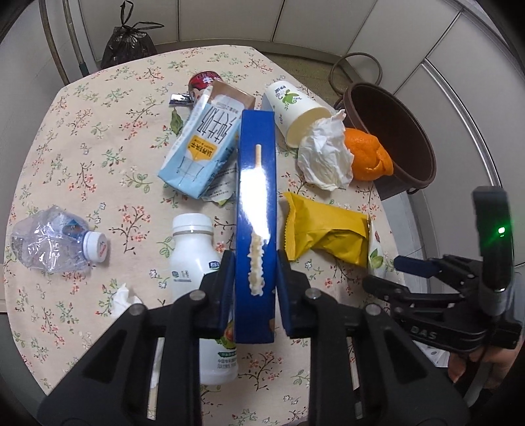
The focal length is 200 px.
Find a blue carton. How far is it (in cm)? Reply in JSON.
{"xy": [256, 246], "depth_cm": 11.2}
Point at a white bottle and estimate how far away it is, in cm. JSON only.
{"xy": [194, 258], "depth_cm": 16.1}
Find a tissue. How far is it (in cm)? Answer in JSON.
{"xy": [325, 160], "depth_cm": 20.9}
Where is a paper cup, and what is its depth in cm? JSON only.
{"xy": [296, 111], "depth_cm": 21.1}
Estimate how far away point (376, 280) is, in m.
0.151
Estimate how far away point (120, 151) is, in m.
0.219
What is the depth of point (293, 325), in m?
0.066
